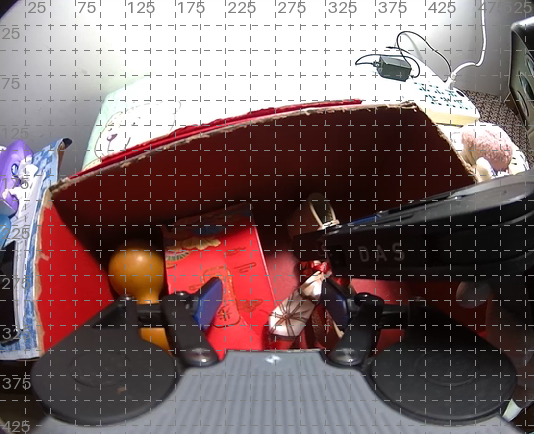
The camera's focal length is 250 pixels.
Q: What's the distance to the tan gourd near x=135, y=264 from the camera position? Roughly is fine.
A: Its depth is about 17 cm.
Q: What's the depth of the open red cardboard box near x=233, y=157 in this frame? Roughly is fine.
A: 16 cm from the camera.
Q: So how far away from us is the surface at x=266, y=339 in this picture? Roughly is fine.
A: The surface at x=266, y=339 sits about 16 cm away.
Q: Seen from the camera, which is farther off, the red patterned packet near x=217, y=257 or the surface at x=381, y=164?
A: Farther: the surface at x=381, y=164
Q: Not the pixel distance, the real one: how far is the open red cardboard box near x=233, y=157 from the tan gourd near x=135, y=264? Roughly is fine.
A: 11 cm or so.
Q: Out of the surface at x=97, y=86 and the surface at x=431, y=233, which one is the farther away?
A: The surface at x=97, y=86 is the more distant one.
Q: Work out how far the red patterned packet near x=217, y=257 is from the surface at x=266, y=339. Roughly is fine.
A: Roughly 7 cm.
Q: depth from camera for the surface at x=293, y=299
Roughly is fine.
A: I'd say 16 cm.
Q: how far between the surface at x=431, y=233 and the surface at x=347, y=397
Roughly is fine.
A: Somewhere around 5 cm.
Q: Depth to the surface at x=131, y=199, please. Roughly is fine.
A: The depth is 16 cm.
